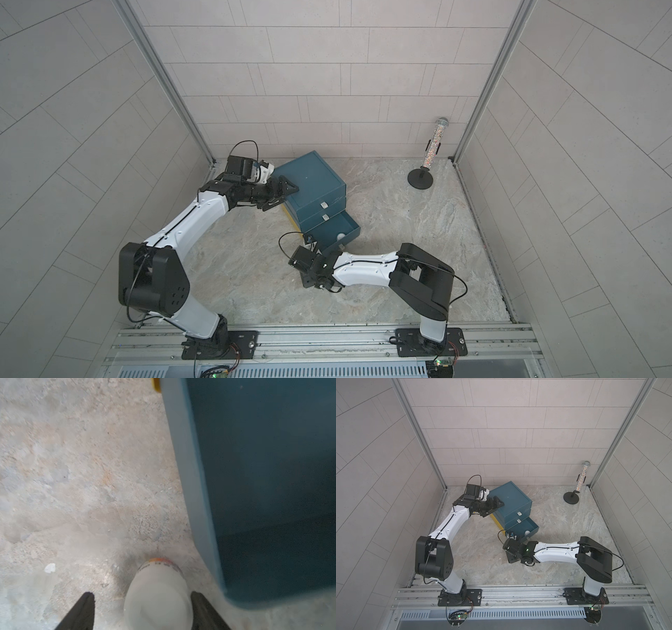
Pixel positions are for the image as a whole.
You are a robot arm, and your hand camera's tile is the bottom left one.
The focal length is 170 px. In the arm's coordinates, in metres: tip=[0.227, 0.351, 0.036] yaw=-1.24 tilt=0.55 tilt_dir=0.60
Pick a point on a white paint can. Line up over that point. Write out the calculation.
White paint can: pixel (159, 607)
Going straight down, the gripper lands at: (144, 597)
Gap right in the image ≈ 0.009 m
Gap up in the image ≈ 0.002 m
Image right, in the arm's axes = (cos(yaw), sin(yaw)) = (cos(-1.24), sin(-1.24)) = (0.325, -0.946)
Image up, in the arm's axes = (-sin(yaw), cos(yaw)) = (0.946, 0.325)
Move = gap right · image right + gap up · image up = 0.009 · (0.325, -0.946) + 0.002 · (0.946, 0.325) = (0.005, -0.008) m
Target = tip + move = (0.227, 0.351) + (0.005, -0.008) = (0.232, 0.343) m
Distance to move = √(0.005² + (-0.008)²) = 0.009 m
Lined up to begin with (within 0.02 m)? 0.009 < 0.02, so yes
